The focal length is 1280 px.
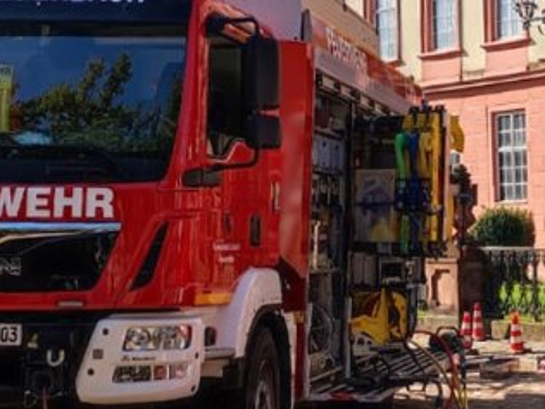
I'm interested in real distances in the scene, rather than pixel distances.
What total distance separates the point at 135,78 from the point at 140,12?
351mm

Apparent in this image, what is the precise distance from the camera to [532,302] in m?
18.3

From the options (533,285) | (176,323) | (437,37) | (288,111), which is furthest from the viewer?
(437,37)

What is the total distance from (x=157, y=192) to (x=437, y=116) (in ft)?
13.7

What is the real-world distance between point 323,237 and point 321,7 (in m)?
1.57

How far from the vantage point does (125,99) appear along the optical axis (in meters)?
6.73

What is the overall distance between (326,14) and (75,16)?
2.46m

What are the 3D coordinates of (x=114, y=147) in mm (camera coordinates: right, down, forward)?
(-767, -282, 6611)

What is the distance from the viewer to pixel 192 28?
22.3 ft

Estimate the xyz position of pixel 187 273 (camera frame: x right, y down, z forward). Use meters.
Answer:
(-0.42, 0.35, 6.60)

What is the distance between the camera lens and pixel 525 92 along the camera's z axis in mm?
27329

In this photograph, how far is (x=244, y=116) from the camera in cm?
698

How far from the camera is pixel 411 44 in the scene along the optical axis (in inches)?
1212

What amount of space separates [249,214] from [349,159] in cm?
247

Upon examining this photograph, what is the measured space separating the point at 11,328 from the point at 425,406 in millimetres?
5740

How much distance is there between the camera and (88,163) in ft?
21.6

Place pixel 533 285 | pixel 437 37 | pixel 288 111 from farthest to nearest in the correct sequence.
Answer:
pixel 437 37, pixel 533 285, pixel 288 111

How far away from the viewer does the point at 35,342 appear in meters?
6.43

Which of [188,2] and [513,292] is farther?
[513,292]

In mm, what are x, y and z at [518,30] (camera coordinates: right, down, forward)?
(5422, -3873, 27895)

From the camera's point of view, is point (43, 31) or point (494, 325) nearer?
point (43, 31)

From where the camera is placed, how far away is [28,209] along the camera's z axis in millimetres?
6522

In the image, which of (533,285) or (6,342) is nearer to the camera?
(6,342)
